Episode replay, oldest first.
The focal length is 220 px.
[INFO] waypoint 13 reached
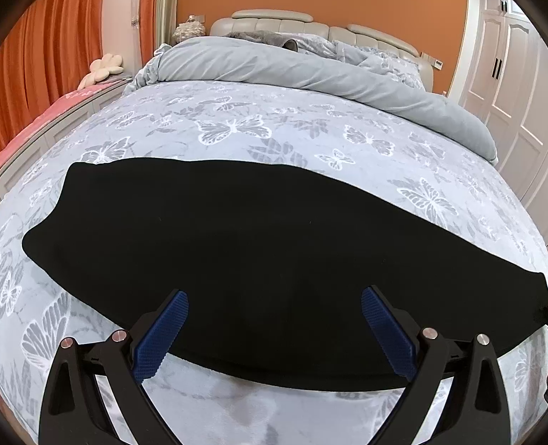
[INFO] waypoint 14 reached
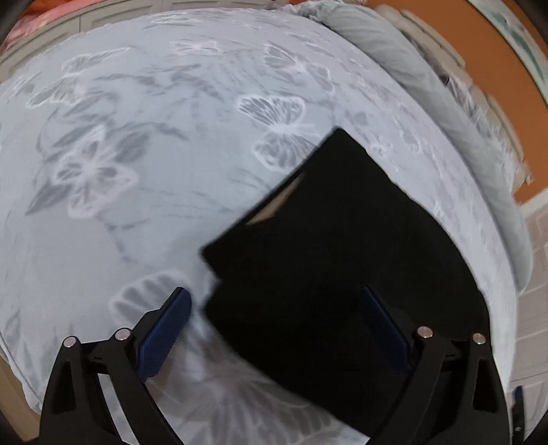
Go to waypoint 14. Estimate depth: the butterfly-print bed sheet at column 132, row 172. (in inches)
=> Approximately 5 in
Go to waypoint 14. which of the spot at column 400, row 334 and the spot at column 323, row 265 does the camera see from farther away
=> The spot at column 323, row 265
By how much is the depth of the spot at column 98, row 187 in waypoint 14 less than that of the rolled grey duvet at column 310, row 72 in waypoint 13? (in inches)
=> 24 in
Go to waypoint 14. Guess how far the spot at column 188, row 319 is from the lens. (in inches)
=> Approximately 4 in
